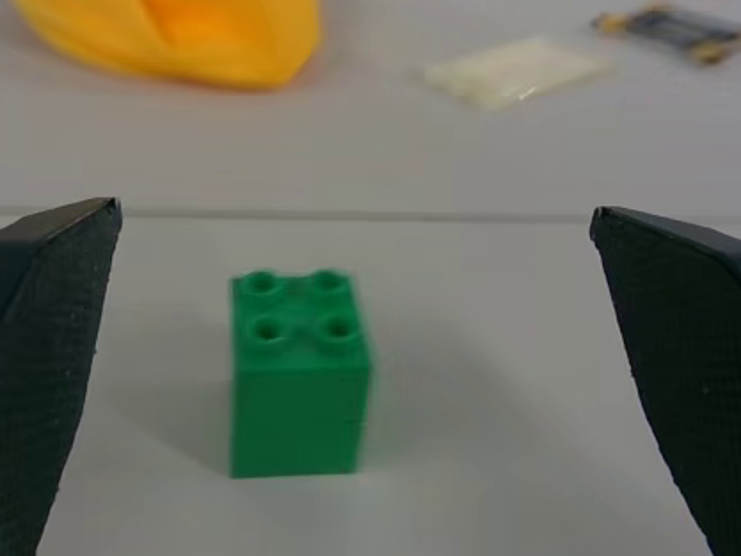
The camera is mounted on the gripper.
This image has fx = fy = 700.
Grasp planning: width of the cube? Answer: 3.0 centimetres
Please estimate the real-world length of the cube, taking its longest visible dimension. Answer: 4.7 centimetres
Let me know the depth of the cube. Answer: 14.9 centimetres
